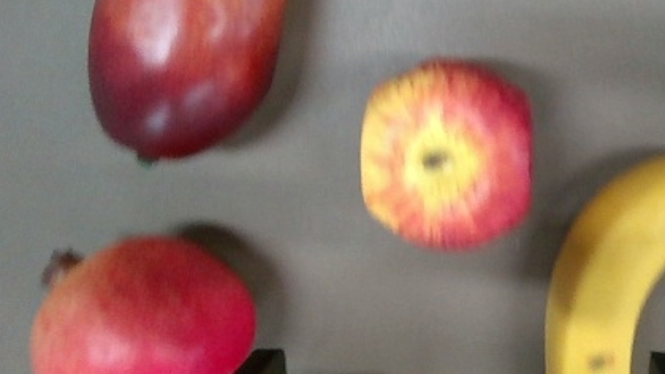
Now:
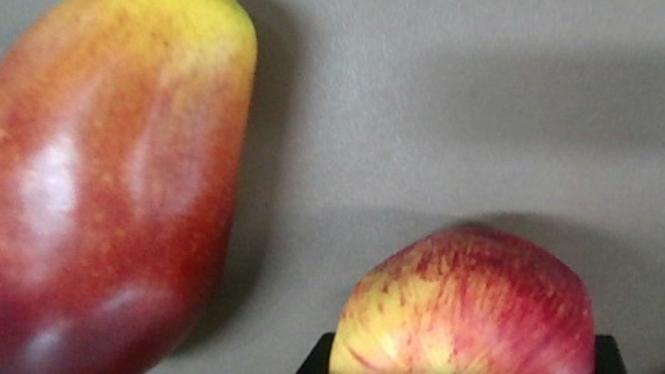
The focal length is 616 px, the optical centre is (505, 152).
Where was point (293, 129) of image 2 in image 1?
out of view
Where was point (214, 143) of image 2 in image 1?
out of view
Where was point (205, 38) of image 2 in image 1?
out of view
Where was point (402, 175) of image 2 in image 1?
[401, 18]
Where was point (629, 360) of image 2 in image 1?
[560, 160]
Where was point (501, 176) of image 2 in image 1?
[472, 22]
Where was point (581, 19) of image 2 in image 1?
out of view
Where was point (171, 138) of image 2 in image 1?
out of view
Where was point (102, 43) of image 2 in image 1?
out of view
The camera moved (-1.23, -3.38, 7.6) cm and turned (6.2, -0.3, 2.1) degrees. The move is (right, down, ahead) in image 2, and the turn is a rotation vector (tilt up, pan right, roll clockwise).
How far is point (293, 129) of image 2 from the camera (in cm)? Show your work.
Match in image 1: out of view, so can't triangulate
Depth by eye ≈ 19.0 cm
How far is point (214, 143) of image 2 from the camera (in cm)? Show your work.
Match in image 1: out of view, so can't triangulate
Depth by eye ≈ 15.5 cm
